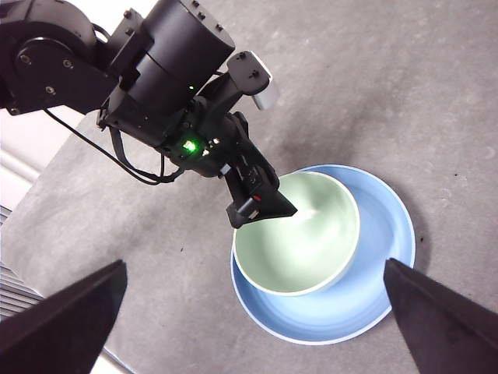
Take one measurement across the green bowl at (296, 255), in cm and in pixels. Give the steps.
Actual size: about 13.5 cm
Edges: (258, 287), (345, 187)
Size in the image = sqrt((345 - 258)^2 + (287 - 187)^2) = 133 px
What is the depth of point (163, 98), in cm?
25.4
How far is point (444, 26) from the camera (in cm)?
48.4
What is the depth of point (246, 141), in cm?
31.6
